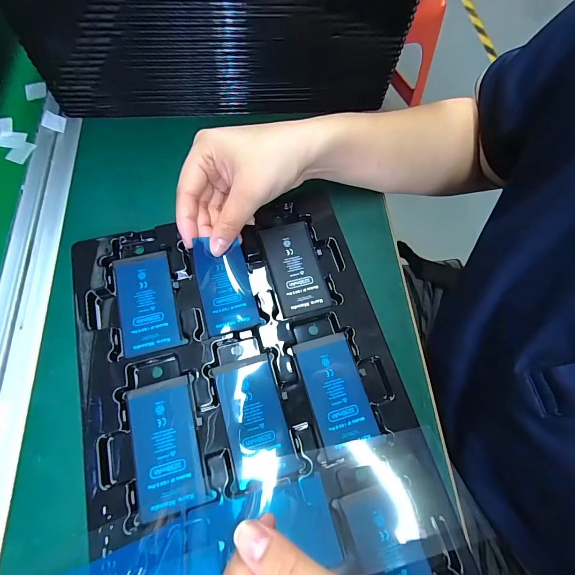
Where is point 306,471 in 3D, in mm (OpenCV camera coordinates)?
(13, 125, 230)

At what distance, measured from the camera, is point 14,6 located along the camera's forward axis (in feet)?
0.847

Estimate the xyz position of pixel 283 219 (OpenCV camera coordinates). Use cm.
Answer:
(-0.4, -6.4, 31.7)

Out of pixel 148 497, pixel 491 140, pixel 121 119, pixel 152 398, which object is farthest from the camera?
pixel 121 119

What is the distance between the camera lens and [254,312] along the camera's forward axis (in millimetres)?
278

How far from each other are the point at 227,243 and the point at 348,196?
13.1 centimetres

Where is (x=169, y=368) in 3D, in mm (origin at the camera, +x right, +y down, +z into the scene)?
(-91, 62, 260)

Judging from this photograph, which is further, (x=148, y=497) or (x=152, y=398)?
(x=152, y=398)

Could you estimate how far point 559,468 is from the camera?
0.629ft

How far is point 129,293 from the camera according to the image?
275 millimetres

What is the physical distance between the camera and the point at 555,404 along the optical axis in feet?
0.638

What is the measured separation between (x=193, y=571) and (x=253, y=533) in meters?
0.090

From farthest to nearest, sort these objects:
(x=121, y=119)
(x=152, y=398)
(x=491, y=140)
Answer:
(x=121, y=119)
(x=491, y=140)
(x=152, y=398)

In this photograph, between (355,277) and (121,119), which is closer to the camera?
(355,277)

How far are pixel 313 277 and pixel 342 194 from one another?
91mm

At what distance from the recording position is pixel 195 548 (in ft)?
0.703

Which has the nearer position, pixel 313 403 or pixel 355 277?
pixel 313 403

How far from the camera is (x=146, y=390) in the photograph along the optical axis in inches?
9.75

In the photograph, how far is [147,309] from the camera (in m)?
0.271

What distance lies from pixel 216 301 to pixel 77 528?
170mm

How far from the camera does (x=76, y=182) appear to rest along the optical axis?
1.066ft

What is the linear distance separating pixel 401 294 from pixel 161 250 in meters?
0.211

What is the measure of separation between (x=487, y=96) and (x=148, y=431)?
1.238 feet
